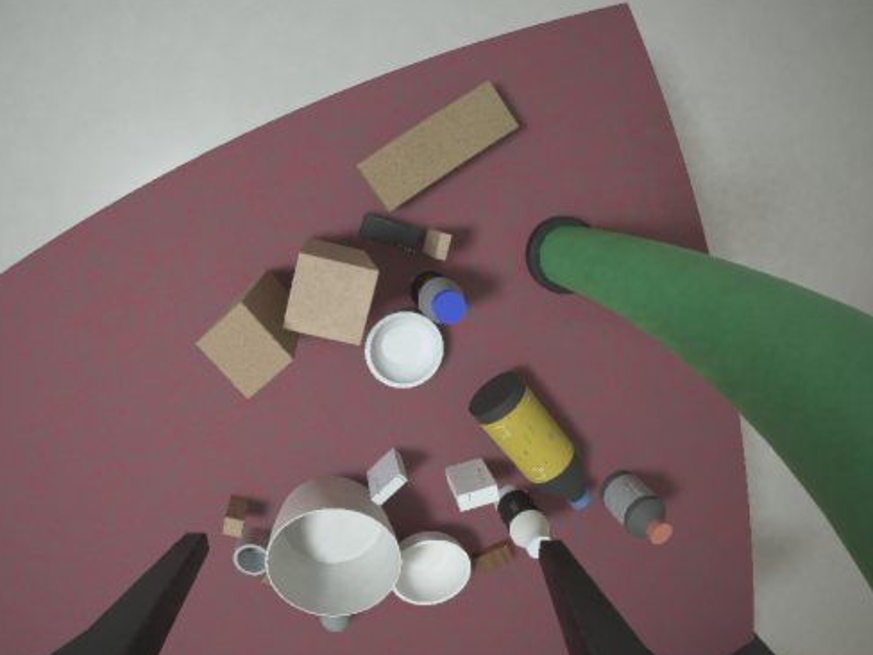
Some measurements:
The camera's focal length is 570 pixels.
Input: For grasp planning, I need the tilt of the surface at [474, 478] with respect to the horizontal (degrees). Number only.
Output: 90
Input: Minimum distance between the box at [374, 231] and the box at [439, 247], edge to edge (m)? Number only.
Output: 0.01
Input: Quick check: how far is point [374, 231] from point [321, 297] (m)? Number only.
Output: 0.17
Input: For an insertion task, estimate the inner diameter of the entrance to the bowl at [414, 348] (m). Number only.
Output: 0.08
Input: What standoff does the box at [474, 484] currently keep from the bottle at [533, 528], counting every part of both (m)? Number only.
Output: 0.04
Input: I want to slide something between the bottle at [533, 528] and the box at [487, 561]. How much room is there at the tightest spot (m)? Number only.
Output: 0.04
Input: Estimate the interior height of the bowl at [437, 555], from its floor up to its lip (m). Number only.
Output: 0.04
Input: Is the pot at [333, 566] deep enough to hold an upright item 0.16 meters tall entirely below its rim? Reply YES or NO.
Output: NO
